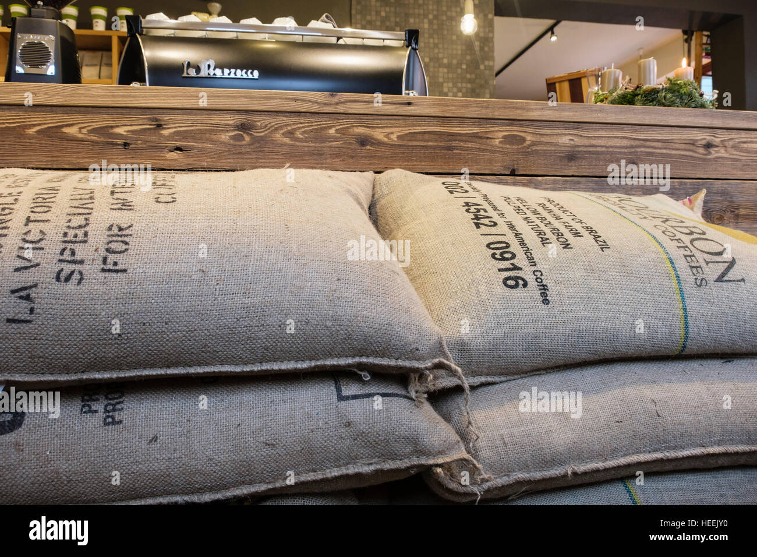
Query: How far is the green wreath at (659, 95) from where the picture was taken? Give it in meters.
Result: roughly 1.94 metres
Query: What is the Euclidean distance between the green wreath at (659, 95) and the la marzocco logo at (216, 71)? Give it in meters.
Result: roughly 1.34 metres
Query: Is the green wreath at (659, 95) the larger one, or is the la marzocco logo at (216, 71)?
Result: the green wreath
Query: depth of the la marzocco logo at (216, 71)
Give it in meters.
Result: roughly 1.71 metres
